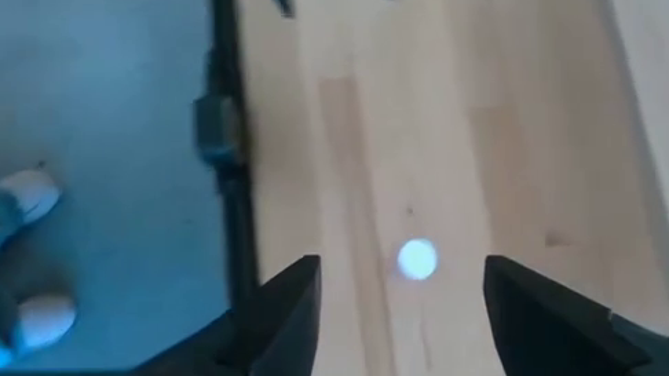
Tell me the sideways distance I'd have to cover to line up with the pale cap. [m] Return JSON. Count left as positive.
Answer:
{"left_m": -0.022}
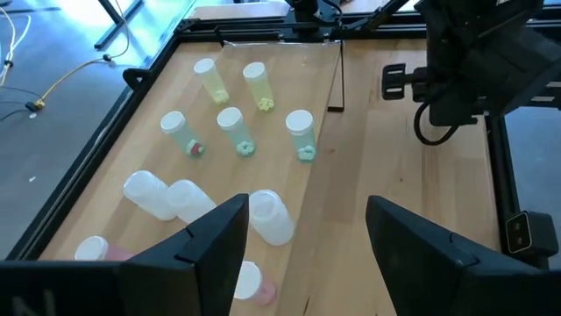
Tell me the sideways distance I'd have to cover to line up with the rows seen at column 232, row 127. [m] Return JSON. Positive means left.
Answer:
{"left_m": 0.063}
